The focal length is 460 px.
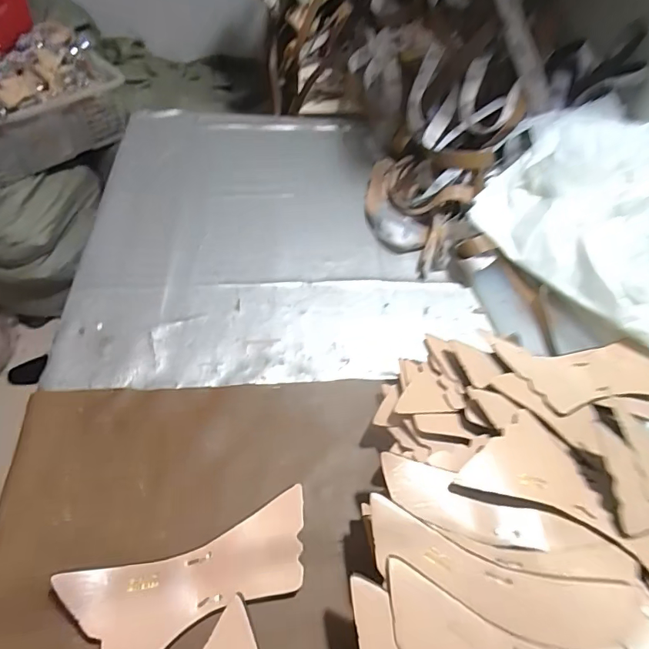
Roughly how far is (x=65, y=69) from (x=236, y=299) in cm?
99.2

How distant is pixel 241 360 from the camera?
0.564m

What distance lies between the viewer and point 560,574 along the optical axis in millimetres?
378

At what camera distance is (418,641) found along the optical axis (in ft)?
1.173

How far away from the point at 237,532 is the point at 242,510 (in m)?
0.022

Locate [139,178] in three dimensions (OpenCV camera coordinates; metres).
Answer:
(-0.279, -0.223, 0.714)

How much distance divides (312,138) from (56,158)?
767 millimetres

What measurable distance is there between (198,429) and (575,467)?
389 mm

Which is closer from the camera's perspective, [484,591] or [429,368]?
[484,591]

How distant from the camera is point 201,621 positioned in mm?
416

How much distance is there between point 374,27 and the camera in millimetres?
728

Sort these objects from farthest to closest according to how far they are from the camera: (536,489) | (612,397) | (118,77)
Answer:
(118,77), (612,397), (536,489)

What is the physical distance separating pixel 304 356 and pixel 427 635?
0.313 m

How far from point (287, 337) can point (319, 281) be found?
96mm

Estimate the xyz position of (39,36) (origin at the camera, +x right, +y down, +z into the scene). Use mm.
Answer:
(-702, -714, 1168)

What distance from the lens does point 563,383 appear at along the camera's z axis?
0.494m

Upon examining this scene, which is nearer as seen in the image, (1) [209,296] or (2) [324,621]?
(2) [324,621]

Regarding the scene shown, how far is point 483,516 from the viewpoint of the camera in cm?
41.0

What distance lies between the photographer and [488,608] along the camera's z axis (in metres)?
0.366

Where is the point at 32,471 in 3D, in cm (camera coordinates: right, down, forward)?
(-29.2, 14.8, 48.0)

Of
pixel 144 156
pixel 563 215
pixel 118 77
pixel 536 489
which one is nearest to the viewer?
pixel 536 489

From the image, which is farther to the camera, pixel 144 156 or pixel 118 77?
pixel 118 77

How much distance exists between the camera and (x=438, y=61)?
63.3 cm
